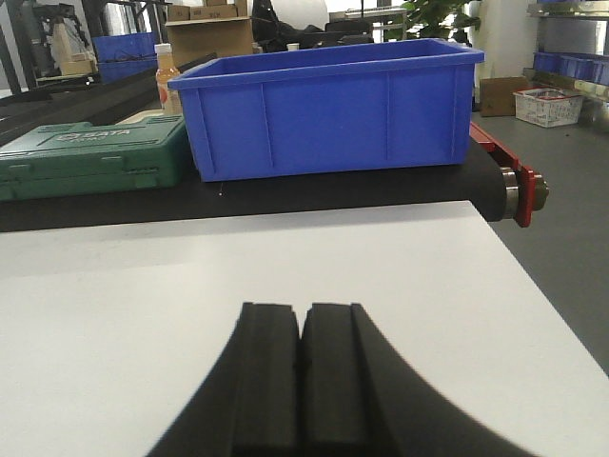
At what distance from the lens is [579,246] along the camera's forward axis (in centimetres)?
196.5

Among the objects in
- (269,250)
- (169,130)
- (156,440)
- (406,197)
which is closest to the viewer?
(156,440)

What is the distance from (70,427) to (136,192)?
0.467 m

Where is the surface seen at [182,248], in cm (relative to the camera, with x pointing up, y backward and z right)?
(-5.0, -66.1, -17.2)

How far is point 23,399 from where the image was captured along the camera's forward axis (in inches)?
16.41

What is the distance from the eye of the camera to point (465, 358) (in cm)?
41.5

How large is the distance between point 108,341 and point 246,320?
0.434 metres

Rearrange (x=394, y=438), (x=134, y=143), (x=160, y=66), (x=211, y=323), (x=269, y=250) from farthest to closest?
(x=160, y=66) > (x=134, y=143) > (x=269, y=250) > (x=211, y=323) > (x=394, y=438)

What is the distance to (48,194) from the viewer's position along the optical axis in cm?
79.2

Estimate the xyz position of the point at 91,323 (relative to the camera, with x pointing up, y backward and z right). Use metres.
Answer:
(-0.119, -0.515, -0.231)

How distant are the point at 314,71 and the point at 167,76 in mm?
619

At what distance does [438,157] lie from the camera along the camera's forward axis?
0.747 meters

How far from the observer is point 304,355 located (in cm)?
9.6

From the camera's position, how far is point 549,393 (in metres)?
0.372

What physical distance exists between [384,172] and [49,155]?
548 mm

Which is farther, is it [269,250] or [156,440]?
[269,250]

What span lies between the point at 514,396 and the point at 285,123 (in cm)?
50.3

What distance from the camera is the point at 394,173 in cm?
76.1

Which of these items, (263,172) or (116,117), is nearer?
(263,172)

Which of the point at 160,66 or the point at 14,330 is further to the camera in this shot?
the point at 160,66

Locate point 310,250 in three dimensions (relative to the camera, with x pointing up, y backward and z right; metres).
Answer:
(-0.050, -0.623, 0.008)

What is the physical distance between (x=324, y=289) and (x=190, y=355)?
0.162 meters

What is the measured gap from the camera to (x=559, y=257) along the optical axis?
190.1 centimetres
